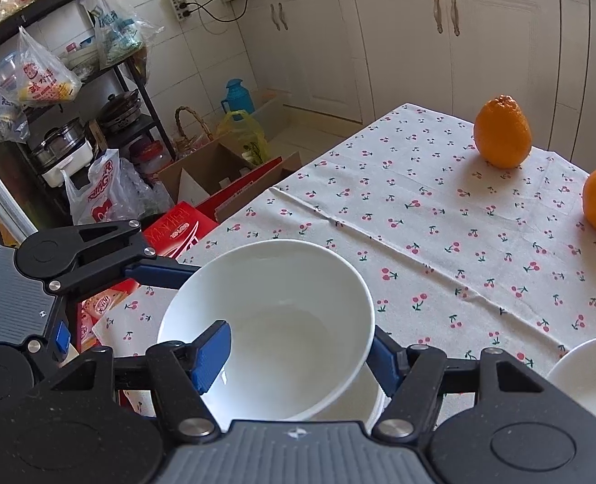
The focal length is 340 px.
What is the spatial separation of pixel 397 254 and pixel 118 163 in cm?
110.0

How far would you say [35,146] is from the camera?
3.976 ft

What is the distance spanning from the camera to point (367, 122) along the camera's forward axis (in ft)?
4.76

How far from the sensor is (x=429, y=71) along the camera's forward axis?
1.03m

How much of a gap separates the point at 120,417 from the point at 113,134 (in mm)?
1598

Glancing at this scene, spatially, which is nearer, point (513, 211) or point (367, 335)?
point (367, 335)

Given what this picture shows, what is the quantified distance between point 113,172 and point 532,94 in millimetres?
1416

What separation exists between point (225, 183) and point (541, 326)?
1121 mm

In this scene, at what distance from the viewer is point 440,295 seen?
0.28 metres

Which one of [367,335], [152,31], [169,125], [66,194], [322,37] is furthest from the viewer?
[169,125]

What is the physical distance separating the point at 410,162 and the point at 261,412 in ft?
1.25

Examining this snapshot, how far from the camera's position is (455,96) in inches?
39.81

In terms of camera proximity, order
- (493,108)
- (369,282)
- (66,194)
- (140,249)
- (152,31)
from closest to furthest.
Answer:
1. (140,249)
2. (369,282)
3. (493,108)
4. (152,31)
5. (66,194)

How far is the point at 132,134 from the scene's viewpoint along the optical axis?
1.28 metres

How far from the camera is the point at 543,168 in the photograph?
1.195 ft

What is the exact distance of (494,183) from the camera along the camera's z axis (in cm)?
36.8

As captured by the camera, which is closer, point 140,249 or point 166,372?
point 166,372

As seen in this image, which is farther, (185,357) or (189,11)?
(189,11)

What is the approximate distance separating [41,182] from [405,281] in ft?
4.56

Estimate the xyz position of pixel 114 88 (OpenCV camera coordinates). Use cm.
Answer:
(-90.0, -76.2, 136.7)

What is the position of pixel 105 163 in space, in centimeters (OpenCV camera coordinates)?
(-66.9, -28.0, 102.4)

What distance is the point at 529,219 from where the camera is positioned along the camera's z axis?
1.030 feet

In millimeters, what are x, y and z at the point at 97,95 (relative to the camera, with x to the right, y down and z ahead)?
(-971, -723, 1325)
